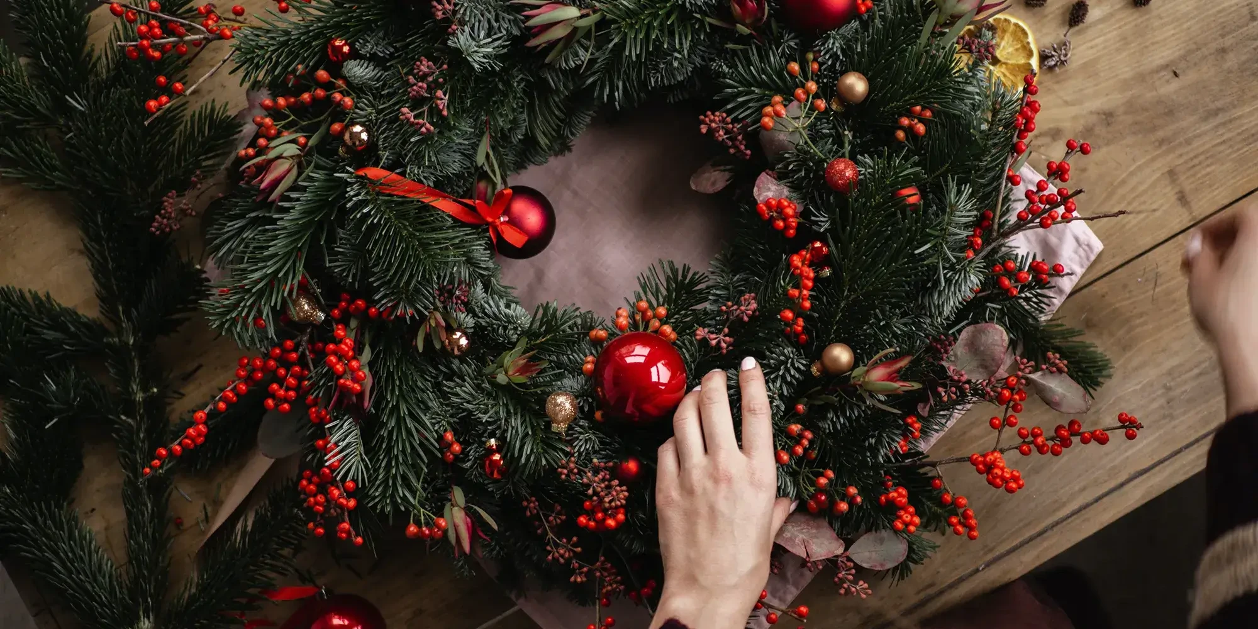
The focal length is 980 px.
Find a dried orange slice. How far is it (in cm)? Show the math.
Position in the image: (1007, 50)
Edge pixels: (979, 25), (1029, 73)
Apparent size = √((1029 - 979)² + (73 - 25)²) = 69 px
Physical size ≈ 5.5 cm
Distance from the camera = focal length · physical size / apparent size = 980 · 5.5 / 69 = 78.1 cm
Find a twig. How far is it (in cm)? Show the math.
Position in the image: (199, 80)
Edge pixels: (144, 124), (234, 51)
Apparent size = √((234 - 144)² + (124 - 51)²) = 116 px
Physical size ≈ 7.1 cm
Distance from the camera = focal length · physical size / apparent size = 980 · 7.1 / 116 = 60.0 cm
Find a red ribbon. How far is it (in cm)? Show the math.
Position in the image: (451, 204)
Edge pixels: (357, 170), (527, 234)
Apparent size = √((527 - 357)² + (234 - 170)²) = 182 px
Physical size ≈ 12.0 cm
Distance from the camera = focal length · physical size / apparent size = 980 · 12.0 / 182 = 64.6 cm
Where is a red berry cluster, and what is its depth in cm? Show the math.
Position in the image: (804, 287)
Edge pixels: (790, 337), (814, 240)
Apparent size = √((814 - 790)² + (337 - 240)²) = 100 px
Physical size ≈ 6.3 cm
Distance from the camera = focal length · physical size / apparent size = 980 · 6.3 / 100 = 61.7 cm
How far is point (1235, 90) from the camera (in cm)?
78.7
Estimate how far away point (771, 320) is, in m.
0.635
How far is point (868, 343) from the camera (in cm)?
63.3
